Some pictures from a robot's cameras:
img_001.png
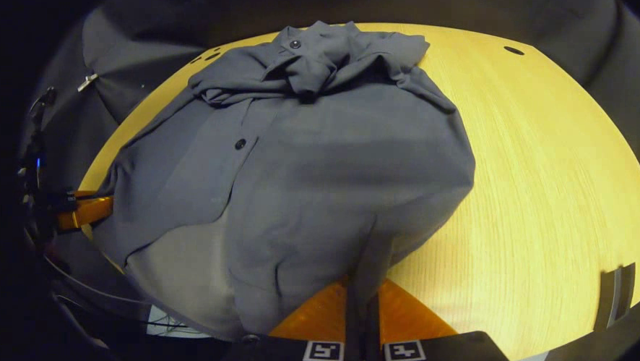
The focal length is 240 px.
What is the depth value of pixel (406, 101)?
about 0.241 m
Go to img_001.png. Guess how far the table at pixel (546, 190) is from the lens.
about 0.135 m
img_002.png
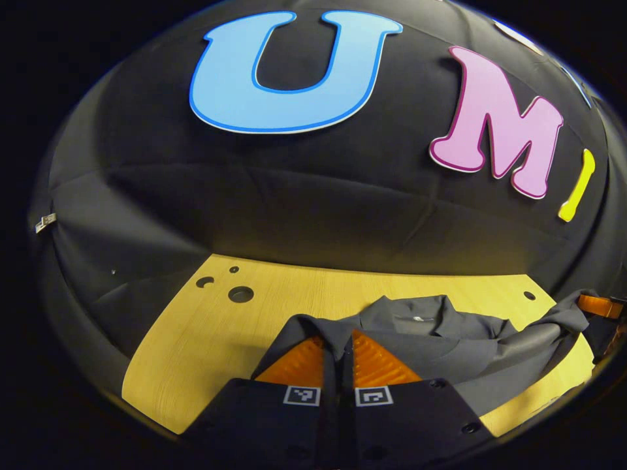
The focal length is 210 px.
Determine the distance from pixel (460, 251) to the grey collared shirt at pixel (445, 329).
about 0.220 m
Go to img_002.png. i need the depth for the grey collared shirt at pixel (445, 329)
about 0.299 m
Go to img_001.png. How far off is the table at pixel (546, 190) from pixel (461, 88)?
about 0.191 m
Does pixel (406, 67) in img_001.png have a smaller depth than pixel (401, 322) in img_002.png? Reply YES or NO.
YES
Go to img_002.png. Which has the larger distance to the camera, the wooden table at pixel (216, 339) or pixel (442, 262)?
pixel (442, 262)
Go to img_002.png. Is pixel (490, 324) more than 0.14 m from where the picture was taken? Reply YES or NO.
YES
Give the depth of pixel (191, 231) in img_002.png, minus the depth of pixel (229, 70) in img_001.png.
0.116 m
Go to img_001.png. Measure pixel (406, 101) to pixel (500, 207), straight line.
about 0.169 m
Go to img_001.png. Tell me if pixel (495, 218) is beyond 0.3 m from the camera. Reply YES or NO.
NO
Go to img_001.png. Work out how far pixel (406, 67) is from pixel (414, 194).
about 0.201 m
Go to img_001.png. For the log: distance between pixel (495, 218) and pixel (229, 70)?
about 0.404 m
